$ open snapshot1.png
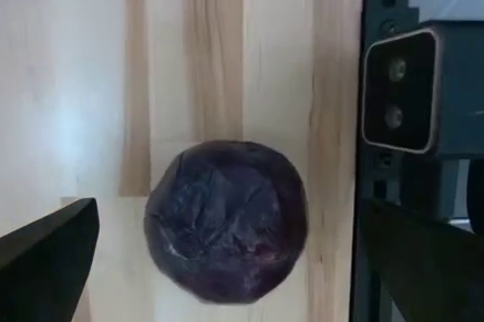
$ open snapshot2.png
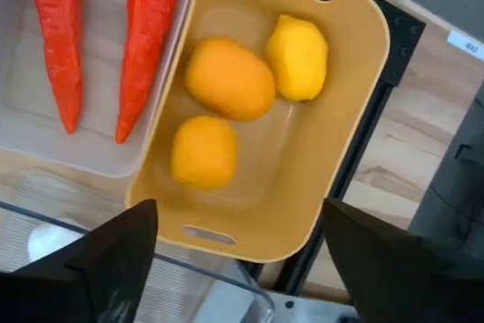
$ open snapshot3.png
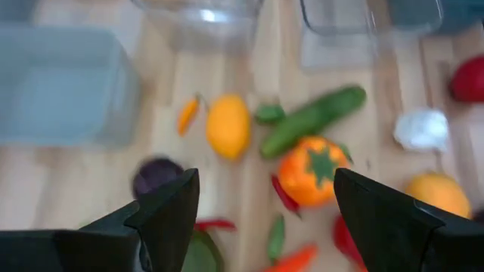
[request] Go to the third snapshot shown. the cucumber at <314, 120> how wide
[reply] My estimate is 41 millimetres.
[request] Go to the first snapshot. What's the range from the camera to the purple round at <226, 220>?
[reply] Maybe 120 millimetres.
